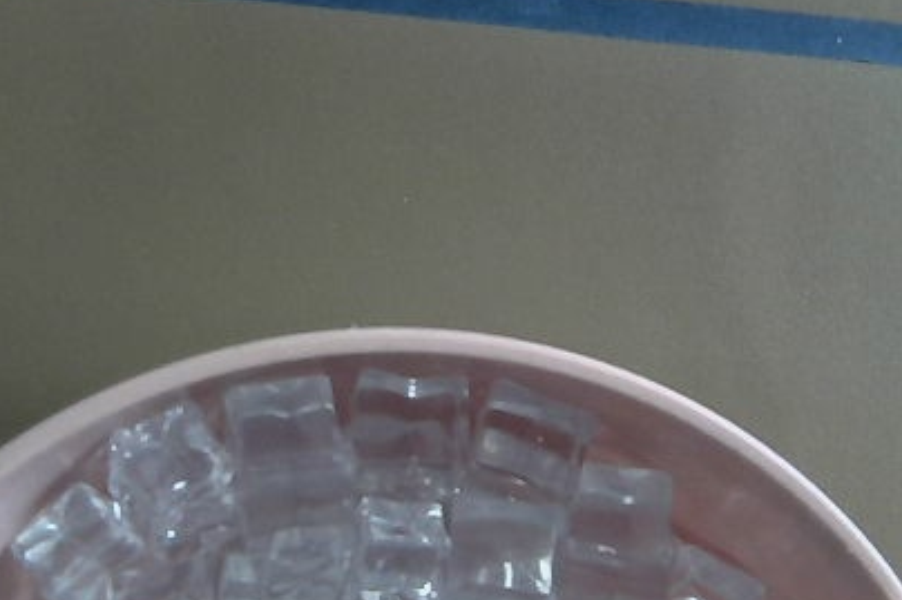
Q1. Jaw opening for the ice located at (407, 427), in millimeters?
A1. 24 millimeters

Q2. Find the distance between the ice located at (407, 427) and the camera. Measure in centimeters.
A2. 20.9 centimeters

